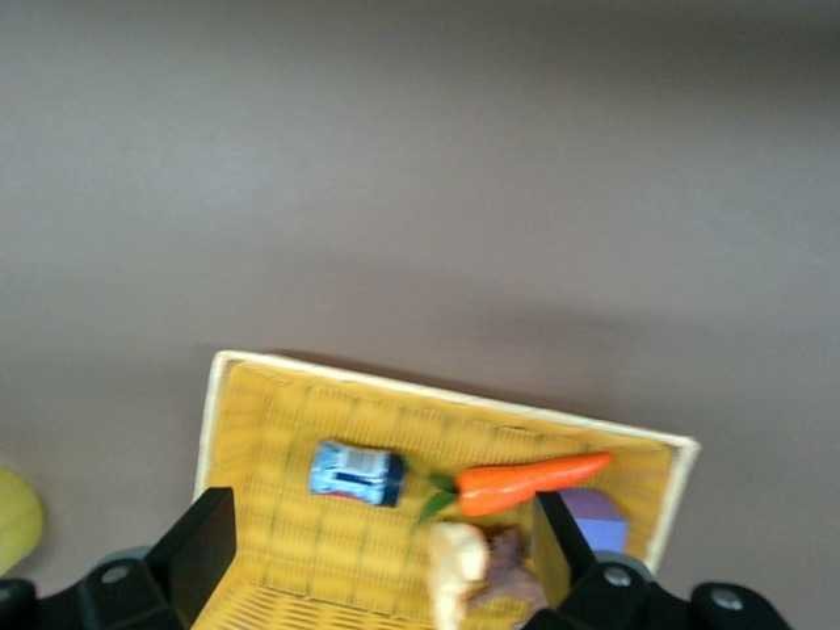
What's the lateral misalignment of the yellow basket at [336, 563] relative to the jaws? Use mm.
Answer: My estimate is 71 millimetres left.
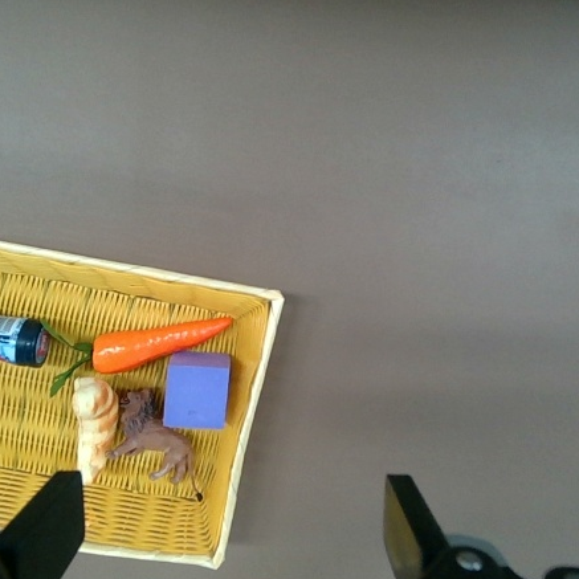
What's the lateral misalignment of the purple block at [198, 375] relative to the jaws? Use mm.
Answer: My estimate is 59 millimetres left.
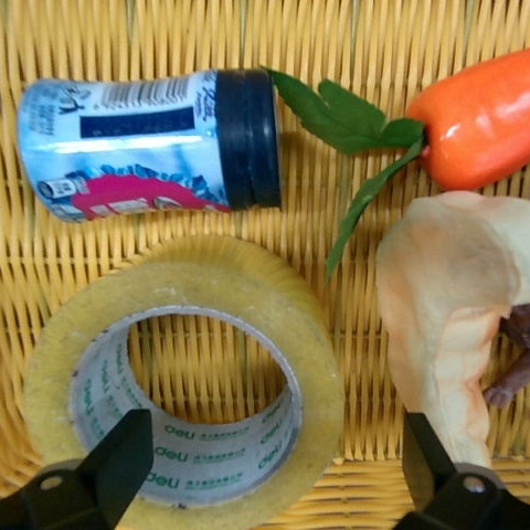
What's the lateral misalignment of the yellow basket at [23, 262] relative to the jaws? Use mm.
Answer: My estimate is 115 millimetres left.
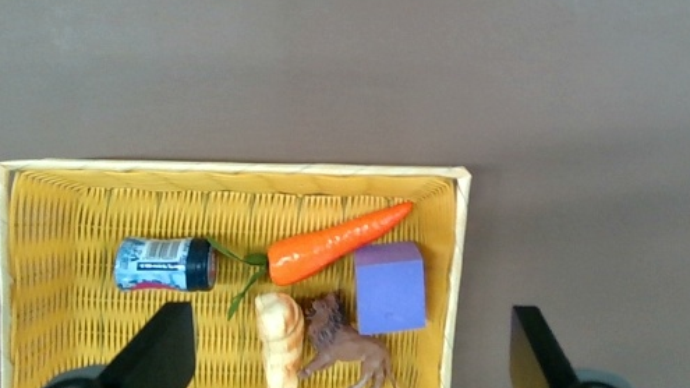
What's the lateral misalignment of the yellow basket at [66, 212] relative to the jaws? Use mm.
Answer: My estimate is 287 millimetres left.
